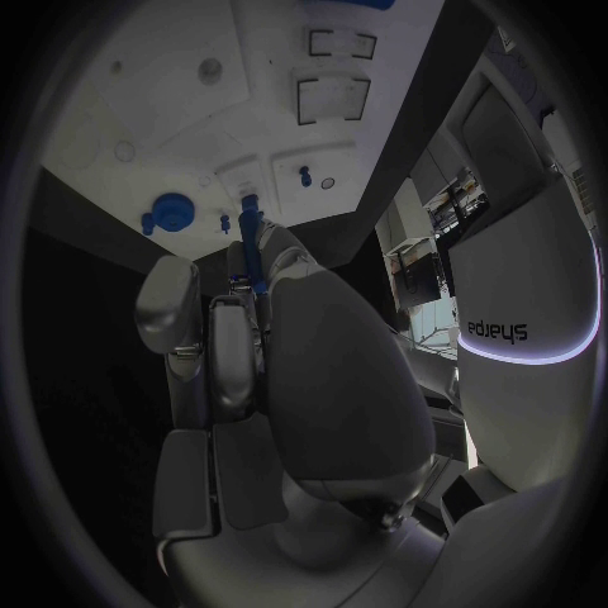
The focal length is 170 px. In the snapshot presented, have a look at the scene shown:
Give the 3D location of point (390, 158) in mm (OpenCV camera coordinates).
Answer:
(146, -185, 213)

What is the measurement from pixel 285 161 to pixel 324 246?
0.316 m

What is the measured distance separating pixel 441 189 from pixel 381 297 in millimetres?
862

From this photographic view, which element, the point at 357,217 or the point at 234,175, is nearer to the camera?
the point at 234,175

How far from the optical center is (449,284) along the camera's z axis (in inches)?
35.50

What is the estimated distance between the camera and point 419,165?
81.4 centimetres

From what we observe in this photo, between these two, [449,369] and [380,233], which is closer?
[449,369]

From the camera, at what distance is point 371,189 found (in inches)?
11.11

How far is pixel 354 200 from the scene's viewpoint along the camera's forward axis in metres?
0.304

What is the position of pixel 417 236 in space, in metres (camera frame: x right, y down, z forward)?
(1.049, -0.477, 1.263)

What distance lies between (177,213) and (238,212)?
0.091 metres

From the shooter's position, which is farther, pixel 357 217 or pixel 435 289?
pixel 435 289

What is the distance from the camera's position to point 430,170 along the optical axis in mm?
746

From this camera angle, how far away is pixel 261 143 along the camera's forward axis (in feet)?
0.509

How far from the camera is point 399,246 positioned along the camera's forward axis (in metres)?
1.352

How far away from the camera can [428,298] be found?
1.302 meters

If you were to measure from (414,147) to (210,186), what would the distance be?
0.309 m
